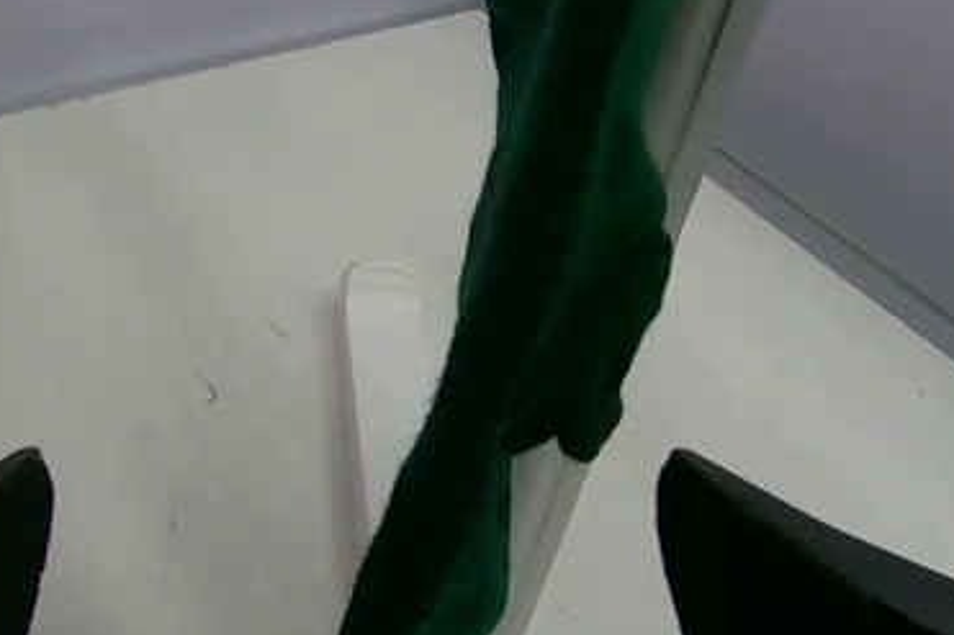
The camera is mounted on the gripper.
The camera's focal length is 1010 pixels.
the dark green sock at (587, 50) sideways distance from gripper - right: 0.022 m
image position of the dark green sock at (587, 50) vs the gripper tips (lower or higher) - higher
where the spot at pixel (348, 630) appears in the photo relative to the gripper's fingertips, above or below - below
